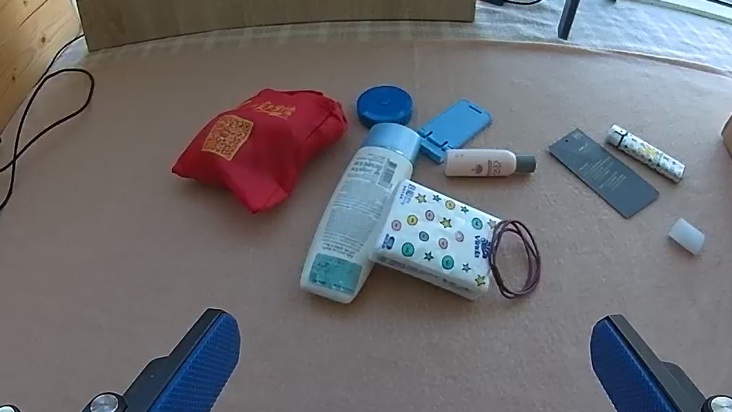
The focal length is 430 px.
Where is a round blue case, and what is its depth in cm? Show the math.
Position in the image: (384, 104)
Edges: (356, 109), (412, 103)
Span in the image = √((412 - 356)² + (109 - 103)²) = 56 px
Actual span ≈ 5.0 cm
Distance from the camera = focal length · actual span / span in the image = 430 · 5.0 / 56 = 38.4 cm
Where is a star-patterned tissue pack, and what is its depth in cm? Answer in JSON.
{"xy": [438, 246], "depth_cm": 25.3}
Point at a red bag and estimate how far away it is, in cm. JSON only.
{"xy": [259, 146], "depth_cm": 29.3}
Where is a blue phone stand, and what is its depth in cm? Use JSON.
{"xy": [456, 125], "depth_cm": 36.5}
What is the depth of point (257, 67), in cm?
42.5
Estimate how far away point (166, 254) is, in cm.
27.8
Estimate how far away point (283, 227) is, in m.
0.299
